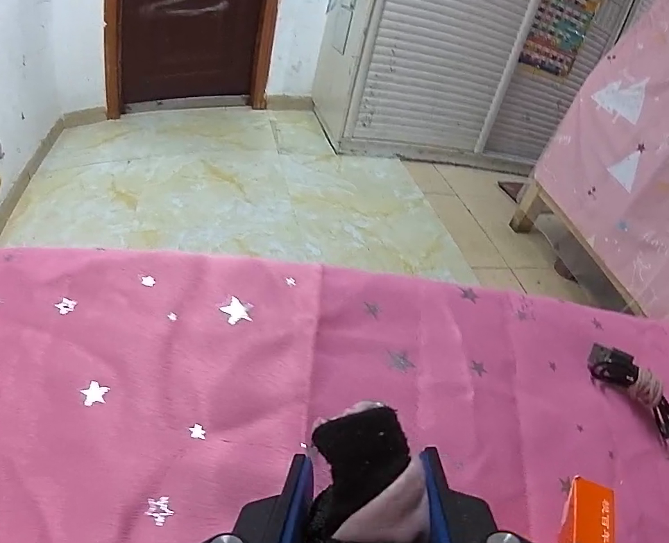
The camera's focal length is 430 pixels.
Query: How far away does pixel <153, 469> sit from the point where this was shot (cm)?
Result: Around 13.0 centimeters.
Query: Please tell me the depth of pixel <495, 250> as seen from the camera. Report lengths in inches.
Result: Roughly 64.1 inches.
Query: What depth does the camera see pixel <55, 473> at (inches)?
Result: 4.7 inches from the camera.
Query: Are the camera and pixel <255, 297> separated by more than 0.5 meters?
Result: No.
